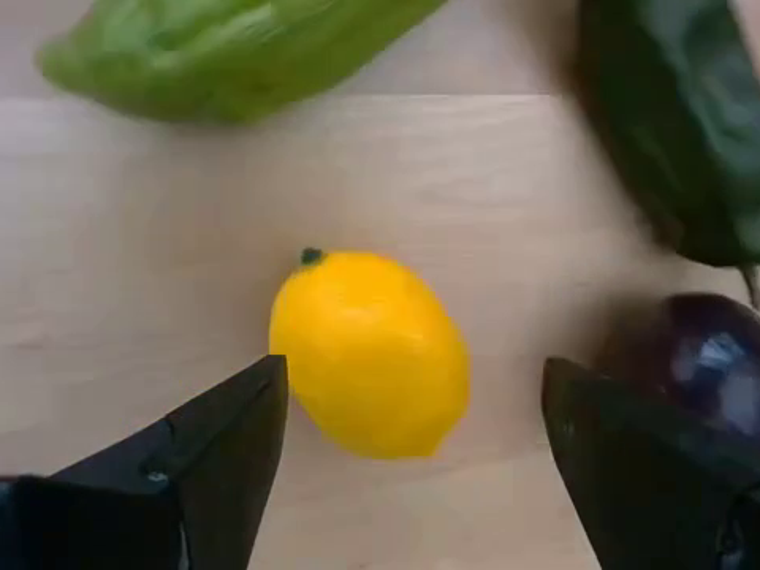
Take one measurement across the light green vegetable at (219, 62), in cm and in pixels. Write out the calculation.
Actual span ~ 7.5 cm
Edges: (37, 62), (368, 62)
Apparent span = 368 - 37 = 331 px
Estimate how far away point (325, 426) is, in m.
0.139
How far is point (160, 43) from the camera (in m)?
0.101
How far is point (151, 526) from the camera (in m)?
0.049
